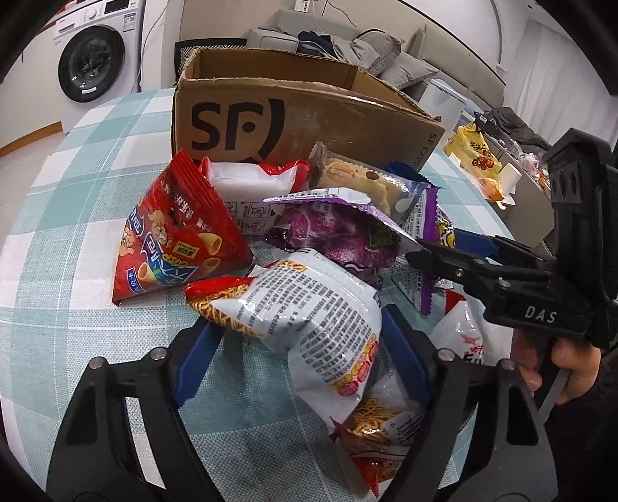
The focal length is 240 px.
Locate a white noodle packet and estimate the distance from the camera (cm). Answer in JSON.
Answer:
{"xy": [309, 308], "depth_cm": 9.1}

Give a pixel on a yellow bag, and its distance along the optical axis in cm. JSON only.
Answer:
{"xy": [476, 154], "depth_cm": 75.2}

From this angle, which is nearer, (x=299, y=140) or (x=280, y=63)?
(x=299, y=140)

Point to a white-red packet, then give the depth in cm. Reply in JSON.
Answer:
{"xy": [251, 186], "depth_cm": 14.5}

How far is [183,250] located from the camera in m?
0.12

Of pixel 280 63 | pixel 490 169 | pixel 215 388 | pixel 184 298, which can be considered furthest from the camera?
pixel 490 169

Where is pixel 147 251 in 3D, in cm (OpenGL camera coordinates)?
(-9.9, -0.1, -12.2)

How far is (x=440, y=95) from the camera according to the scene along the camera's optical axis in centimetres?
60.5

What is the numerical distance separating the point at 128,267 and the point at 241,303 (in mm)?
95

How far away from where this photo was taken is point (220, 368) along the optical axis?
0.426 feet

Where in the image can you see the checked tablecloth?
(69,278)

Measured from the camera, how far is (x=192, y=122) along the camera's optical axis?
12.0cm

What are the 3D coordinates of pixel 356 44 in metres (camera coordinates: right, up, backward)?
(0.381, 1.579, -1.288)

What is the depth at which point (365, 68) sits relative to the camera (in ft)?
4.49

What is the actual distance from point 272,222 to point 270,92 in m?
0.09

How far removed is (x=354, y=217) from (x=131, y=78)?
1.85 meters

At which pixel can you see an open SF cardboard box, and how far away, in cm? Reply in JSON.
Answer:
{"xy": [309, 127], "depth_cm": 15.0}

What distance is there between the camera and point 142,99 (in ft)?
1.06

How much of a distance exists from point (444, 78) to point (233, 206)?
10.477ft

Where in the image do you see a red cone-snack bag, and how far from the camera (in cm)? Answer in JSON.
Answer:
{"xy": [173, 235], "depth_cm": 11.2}

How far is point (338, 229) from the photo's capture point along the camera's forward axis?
5.64 inches

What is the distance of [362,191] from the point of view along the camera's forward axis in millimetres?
165

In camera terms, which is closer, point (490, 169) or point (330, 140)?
point (330, 140)
